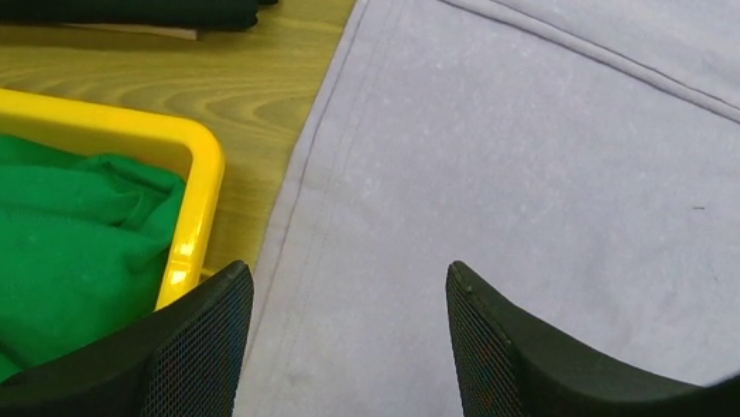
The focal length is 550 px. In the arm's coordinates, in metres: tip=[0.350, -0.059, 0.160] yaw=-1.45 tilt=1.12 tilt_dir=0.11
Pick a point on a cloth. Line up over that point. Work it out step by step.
Cloth: pixel (568, 99)
Spot straight below the gripper: (349, 309)
Offset right in the image ≈ 0.123 m
Offset up in the image ≈ 0.116 m
Image right, in the arm's axes = (cos(yaw), sin(yaw)) = (cos(-1.45), sin(-1.45)) = (0.121, -0.993)
Image up, in the arm's axes = (-sin(yaw), cos(yaw)) = (0.993, 0.121)
Move = offset right × image right + offset up × image up = 0.123 × (0.121, -0.993) + 0.116 × (0.993, 0.121) = (0.130, -0.108) m
Target = tip + move = (0.350, -0.059) + (0.130, -0.108) = (0.480, -0.167) m
Distance to move = √(0.130² + (-0.108)²) = 0.169 m
Lined up before the move (within 0.02 m)? 0.169 ≥ 0.02, so no
